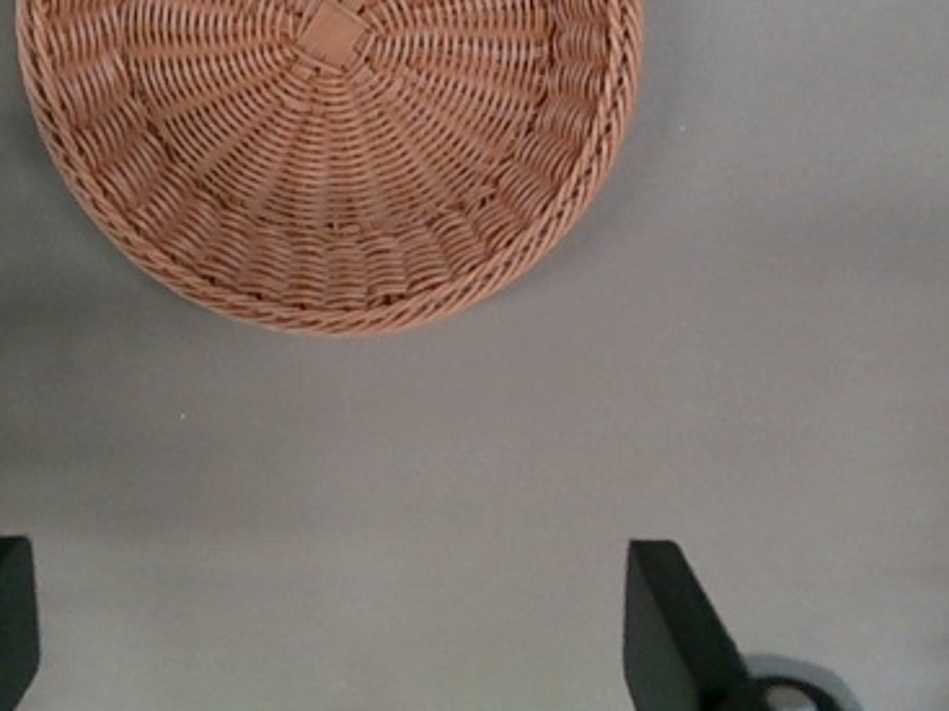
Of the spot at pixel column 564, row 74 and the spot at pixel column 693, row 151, the spot at pixel column 693, row 151 is lower.
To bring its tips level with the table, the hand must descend 38.4 cm.
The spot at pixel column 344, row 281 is 3.2 cm above the table.
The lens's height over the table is 52.3 cm.
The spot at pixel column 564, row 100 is 2.7 cm above the table.
